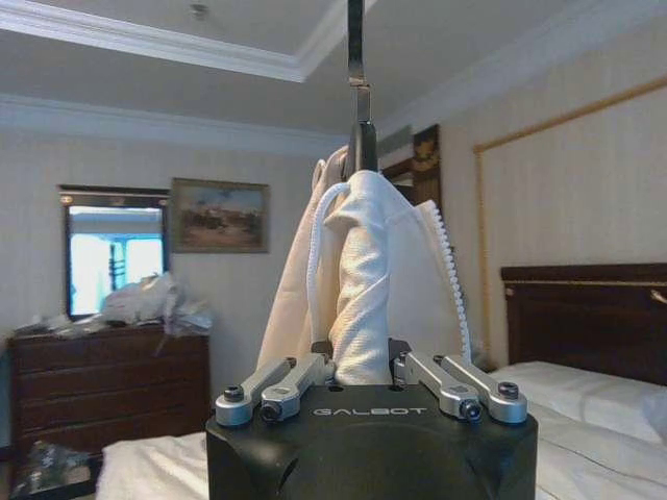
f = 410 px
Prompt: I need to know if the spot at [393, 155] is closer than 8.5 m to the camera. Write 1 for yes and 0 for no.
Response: 1

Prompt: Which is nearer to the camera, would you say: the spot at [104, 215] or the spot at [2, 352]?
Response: spot at [2, 352]

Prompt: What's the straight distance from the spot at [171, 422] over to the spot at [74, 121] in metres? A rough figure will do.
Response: 2.3

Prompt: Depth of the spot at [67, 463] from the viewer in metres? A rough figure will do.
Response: 2.5

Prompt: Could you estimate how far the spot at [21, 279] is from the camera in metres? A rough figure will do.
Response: 2.9

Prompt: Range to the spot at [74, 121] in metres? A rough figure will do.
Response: 3.1

